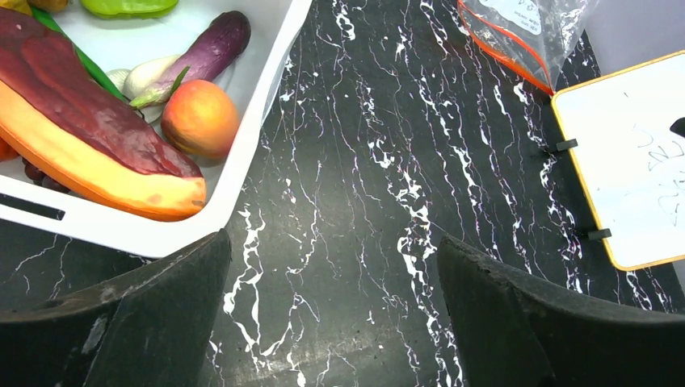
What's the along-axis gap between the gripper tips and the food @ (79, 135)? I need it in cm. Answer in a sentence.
The food @ (79, 135) lies ahead of the gripper tips, along the gripper axis, by 12.4 cm.

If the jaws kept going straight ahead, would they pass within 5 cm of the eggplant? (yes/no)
no

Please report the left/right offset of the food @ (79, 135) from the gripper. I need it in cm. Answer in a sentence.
The side-to-side move that centers the gripper on the food @ (79, 135) is 19.6 cm to the left.

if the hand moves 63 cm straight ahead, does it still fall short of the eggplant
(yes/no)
no

